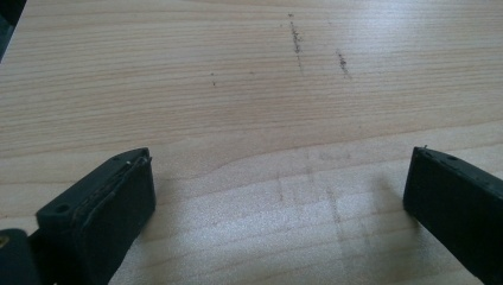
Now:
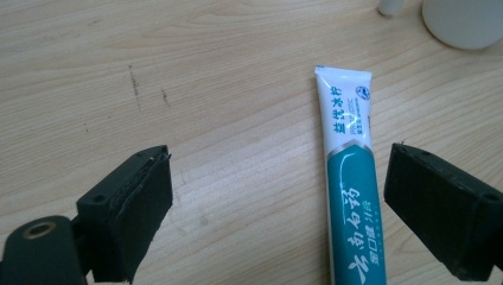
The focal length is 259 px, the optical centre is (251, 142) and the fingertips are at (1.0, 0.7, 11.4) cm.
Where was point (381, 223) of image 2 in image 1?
out of view
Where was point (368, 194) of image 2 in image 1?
out of view
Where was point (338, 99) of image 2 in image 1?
out of view
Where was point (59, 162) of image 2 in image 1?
[163, 120]
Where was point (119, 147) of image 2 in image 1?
[262, 120]
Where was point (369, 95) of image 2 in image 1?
out of view
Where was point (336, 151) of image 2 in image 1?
out of view
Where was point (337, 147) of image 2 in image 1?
out of view
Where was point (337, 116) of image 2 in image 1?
out of view
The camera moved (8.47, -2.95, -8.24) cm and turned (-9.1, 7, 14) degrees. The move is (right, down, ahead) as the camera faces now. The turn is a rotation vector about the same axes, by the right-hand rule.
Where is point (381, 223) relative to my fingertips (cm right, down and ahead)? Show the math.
In image 1: out of view, so can't triangulate
Depth by eye ≈ 16.1 cm
Right of the camera = (x − centre x) × depth / focal length = (381 − 251) × 16.1 / 259 = 8.1 cm
Down from the camera = (y − centre y) × depth / focal length = (223 − 142) × 16.1 / 259 = 5.0 cm
Offset = (right, down, depth) − fingertips = (8.1, 5.0, 16.1) − (1.0, 0.7, 11.4) = (7.1, 4.3, 4.7) cm
Would the fingertips close on that exact spot? no
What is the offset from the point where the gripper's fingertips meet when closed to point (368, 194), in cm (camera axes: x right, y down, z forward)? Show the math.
In image 1: out of view, so can't triangulate
Depth by eye ≈ 16.3 cm
Right of the camera = (x − centre x) × depth / focal length = (368 − 251) × 16.3 / 259 = 7.4 cm
Down from the camera = (y − centre y) × depth / focal length = (194 − 142) × 16.3 / 259 = 3.3 cm
Offset = (right, down, depth) − fingertips = (7.4, 3.3, 16.3) − (1.0, 0.7, 11.4) = (6.4, 2.6, 4.9) cm
Would the fingertips close on that exact spot? no
